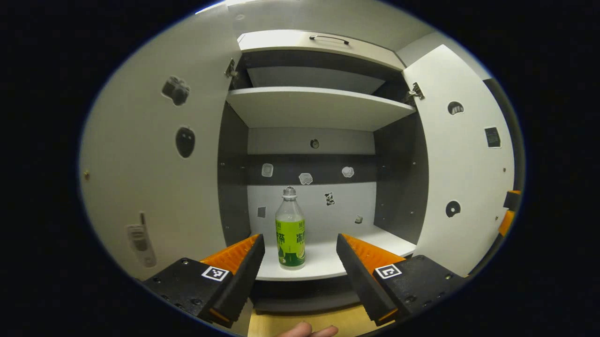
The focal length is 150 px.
narrower than 2.6 cm, the bottle located at (290, 229)? -> no
what depth is the open cabinet located at (323, 105) at
Report lengths in centimetres. Just the number. -> 33.2
From this vantage point, how far off is the bottle located at (290, 229) in centimetres? Just the number. -> 26.7
